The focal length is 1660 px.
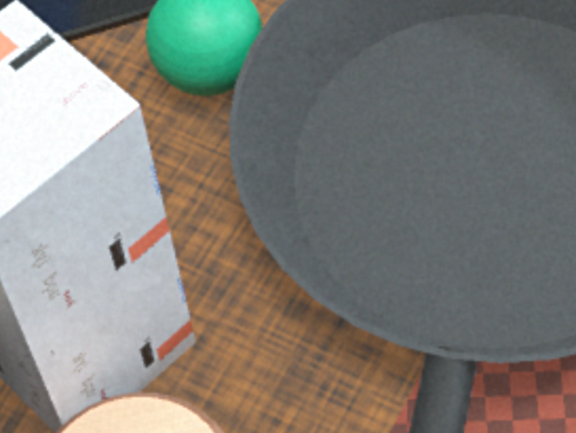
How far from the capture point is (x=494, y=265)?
2.465 ft

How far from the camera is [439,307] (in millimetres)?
742

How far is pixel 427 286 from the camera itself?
74.8 cm

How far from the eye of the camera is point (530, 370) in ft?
2.39
